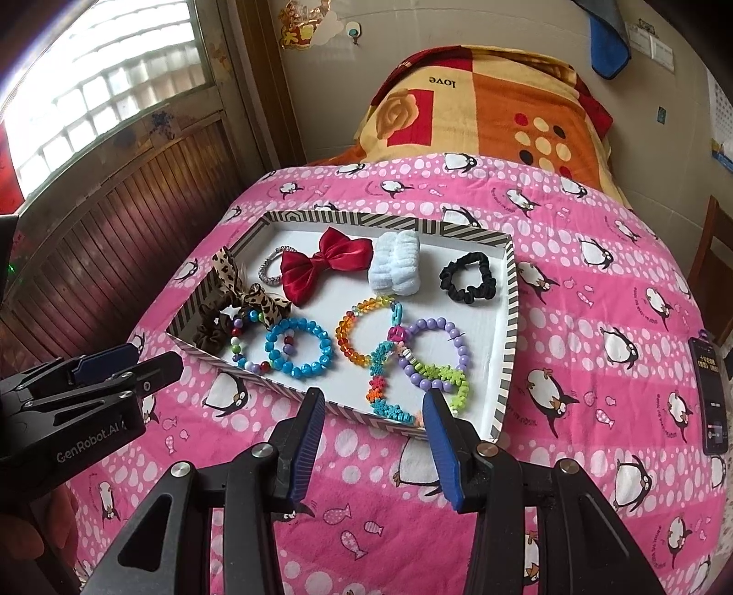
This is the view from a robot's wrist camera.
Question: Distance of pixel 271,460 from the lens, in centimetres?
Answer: about 7.3cm

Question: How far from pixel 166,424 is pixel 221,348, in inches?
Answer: about 4.2in

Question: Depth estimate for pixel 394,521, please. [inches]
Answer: about 6.4in

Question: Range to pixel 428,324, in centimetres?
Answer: about 25.1cm

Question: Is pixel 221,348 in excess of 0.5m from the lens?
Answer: no

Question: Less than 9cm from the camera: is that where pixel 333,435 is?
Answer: no

